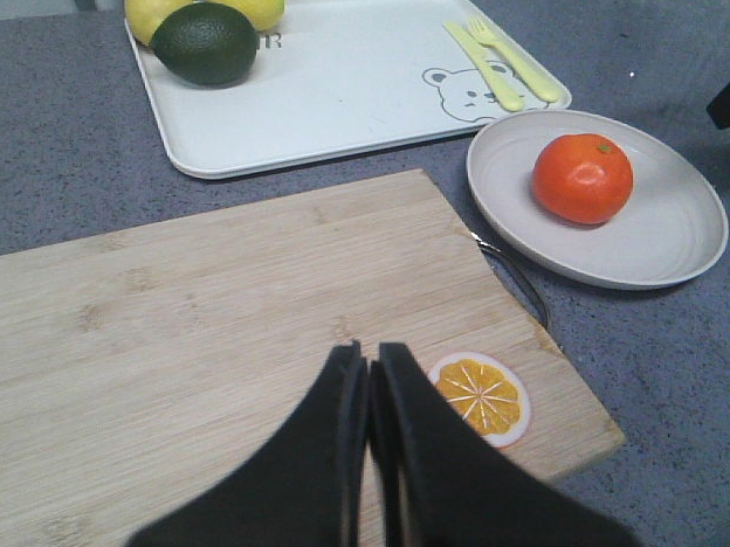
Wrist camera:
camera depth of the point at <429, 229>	40cm.
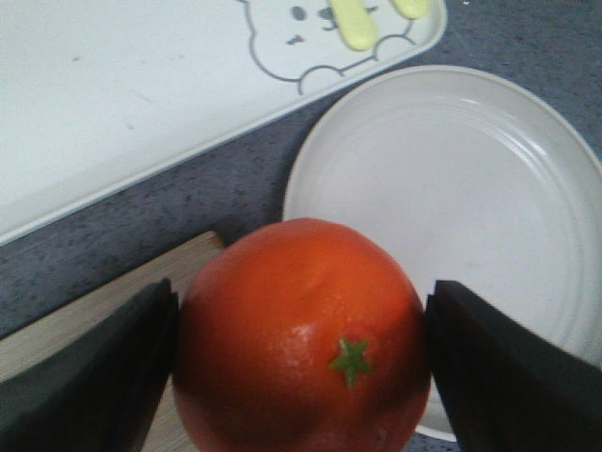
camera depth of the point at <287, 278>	10cm.
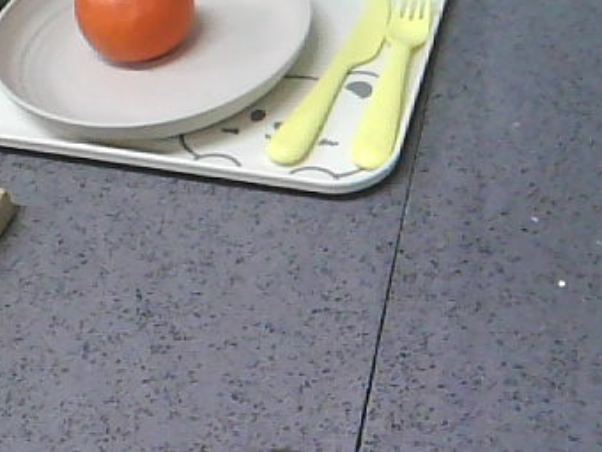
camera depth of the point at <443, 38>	56cm.
